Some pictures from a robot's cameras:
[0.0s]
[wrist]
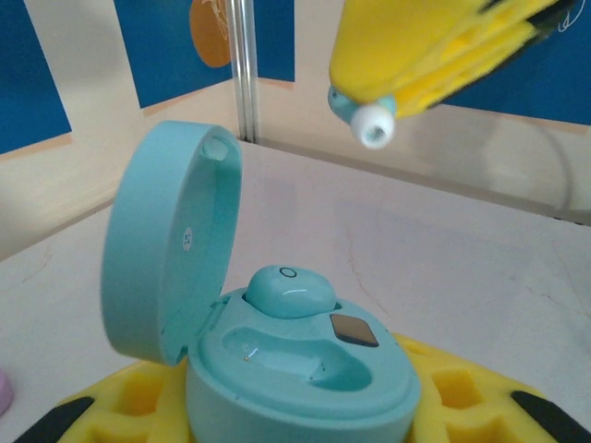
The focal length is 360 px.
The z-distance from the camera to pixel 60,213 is 55.8 cm.
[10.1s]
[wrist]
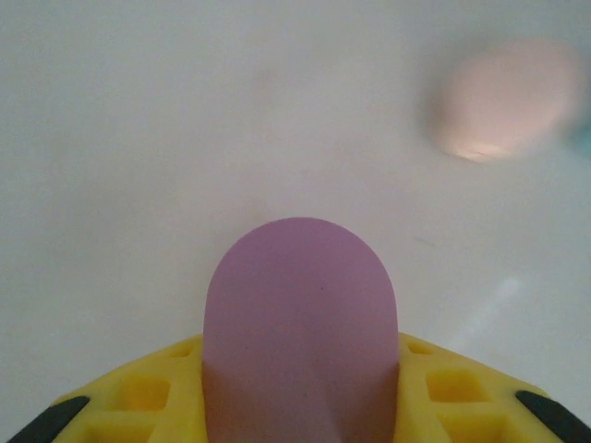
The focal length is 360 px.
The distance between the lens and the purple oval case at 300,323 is 7.1 cm.
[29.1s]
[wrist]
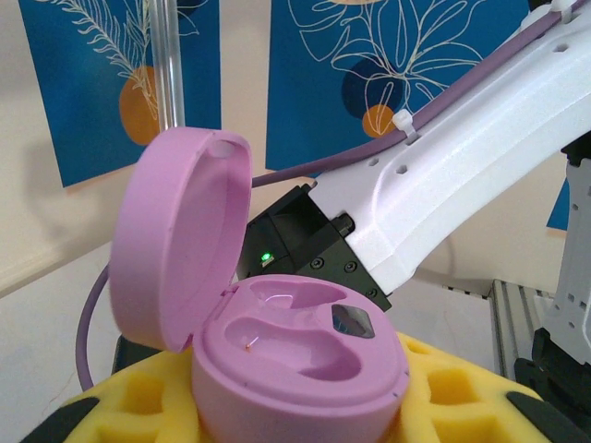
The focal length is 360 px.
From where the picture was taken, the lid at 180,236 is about 7.6 cm away.
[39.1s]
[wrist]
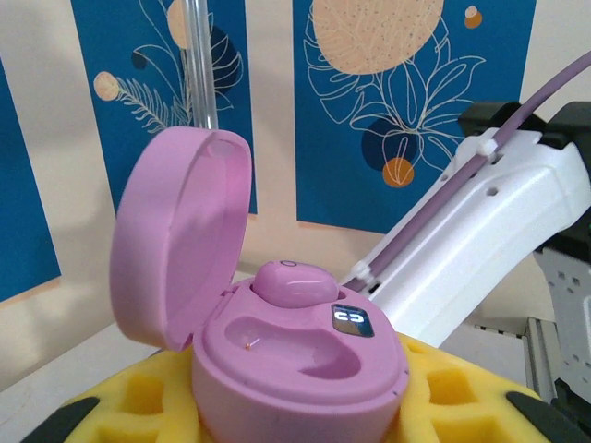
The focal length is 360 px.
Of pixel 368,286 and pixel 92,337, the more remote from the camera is pixel 92,337.
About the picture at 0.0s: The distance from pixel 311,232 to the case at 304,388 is 48.5 cm.
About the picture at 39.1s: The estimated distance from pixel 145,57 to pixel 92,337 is 55.0 cm.
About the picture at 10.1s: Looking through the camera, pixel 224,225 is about 14.8 cm away.
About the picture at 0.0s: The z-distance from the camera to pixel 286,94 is 79.9 cm.
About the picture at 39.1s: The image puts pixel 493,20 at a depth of 57.6 cm.
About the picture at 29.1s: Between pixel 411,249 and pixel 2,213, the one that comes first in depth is pixel 411,249.
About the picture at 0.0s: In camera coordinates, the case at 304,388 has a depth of 4.9 cm.
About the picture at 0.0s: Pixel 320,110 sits 77.2 cm from the camera.
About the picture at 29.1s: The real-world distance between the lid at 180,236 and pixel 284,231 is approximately 11.5 cm.
